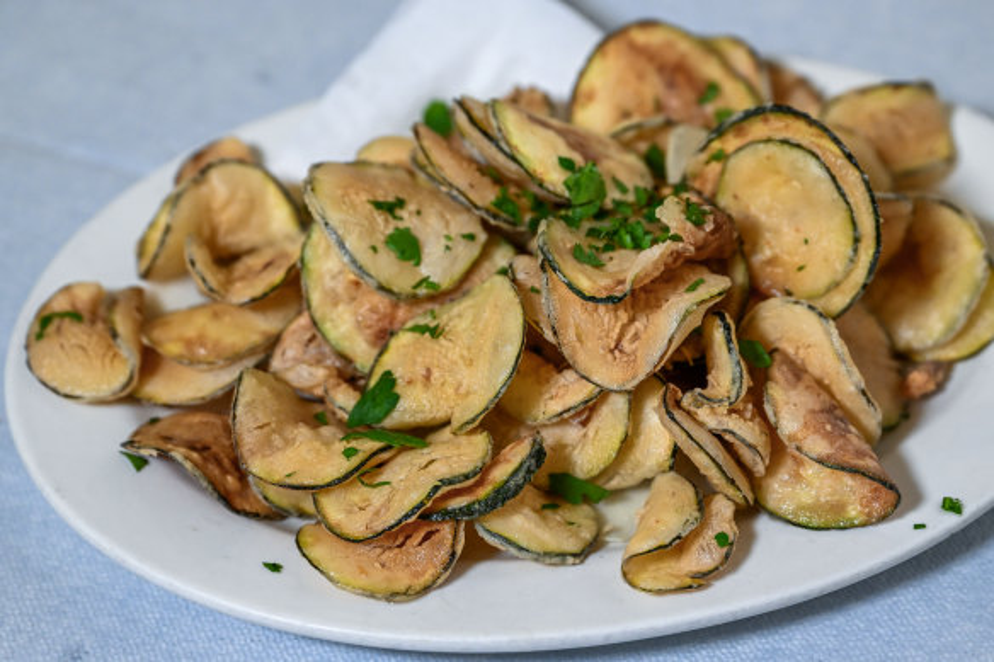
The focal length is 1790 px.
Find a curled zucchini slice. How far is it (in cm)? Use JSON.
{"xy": [834, 165], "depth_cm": 40.0}
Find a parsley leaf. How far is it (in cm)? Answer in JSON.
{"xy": [576, 489], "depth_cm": 38.8}
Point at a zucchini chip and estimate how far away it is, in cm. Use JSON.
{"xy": [365, 303], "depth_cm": 41.0}
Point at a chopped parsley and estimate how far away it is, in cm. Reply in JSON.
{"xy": [387, 438], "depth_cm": 38.2}
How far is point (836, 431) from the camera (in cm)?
37.7
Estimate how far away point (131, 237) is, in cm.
46.5
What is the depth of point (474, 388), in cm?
38.5
